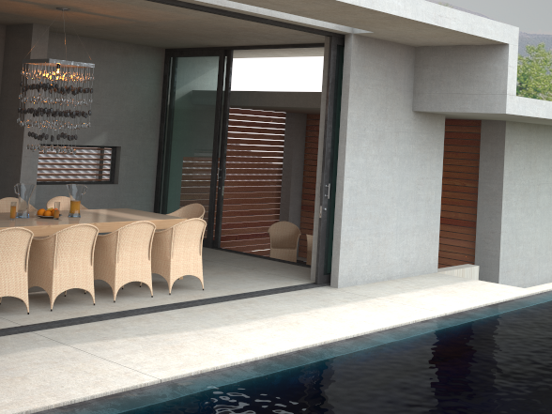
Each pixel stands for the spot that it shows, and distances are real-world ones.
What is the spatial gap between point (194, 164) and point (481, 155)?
4.82 metres

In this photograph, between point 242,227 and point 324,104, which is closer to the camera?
point 324,104

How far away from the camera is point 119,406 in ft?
19.9

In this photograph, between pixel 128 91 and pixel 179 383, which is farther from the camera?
pixel 128 91

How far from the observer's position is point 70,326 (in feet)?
27.2

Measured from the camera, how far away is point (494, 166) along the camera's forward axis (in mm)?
13772

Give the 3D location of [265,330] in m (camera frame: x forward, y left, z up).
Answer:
(8.40, 0.09, -1.19)

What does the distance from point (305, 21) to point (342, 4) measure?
1.69 meters

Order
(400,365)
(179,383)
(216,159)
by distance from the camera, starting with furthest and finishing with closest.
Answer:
(216,159), (400,365), (179,383)

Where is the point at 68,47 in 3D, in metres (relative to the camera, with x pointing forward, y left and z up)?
(13.07, 3.25, 2.50)

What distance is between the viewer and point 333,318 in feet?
29.7

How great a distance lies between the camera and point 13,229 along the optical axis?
828 centimetres

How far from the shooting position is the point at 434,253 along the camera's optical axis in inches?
486

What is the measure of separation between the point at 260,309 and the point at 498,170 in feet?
19.9

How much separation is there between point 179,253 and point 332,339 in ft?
8.16

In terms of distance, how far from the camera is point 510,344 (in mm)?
8292

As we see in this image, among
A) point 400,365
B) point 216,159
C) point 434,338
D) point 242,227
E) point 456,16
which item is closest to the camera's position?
point 400,365

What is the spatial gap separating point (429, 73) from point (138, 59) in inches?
206

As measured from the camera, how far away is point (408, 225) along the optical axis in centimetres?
1181

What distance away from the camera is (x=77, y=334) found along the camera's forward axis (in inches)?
314

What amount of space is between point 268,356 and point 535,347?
104 inches

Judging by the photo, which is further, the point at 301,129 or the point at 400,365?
the point at 301,129

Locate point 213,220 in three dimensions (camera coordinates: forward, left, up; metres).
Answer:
(13.63, 0.99, -0.19)
